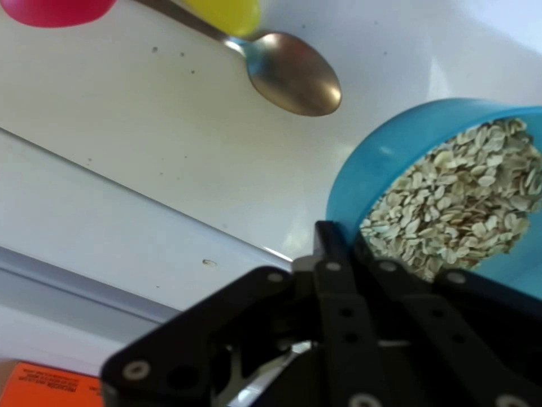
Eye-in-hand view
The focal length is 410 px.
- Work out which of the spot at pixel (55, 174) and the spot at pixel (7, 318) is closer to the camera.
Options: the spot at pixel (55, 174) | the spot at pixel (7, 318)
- the spot at pixel (55, 174)
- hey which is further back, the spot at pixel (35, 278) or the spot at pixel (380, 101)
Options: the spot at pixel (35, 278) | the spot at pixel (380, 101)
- the spot at pixel (35, 278)
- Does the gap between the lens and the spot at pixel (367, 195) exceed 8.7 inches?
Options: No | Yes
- No
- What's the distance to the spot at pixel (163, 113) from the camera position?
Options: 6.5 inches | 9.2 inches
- 9.2 inches
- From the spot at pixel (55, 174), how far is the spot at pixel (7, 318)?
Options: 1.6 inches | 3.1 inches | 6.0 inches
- 6.0 inches
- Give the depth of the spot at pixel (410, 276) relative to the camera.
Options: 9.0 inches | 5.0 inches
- 5.0 inches
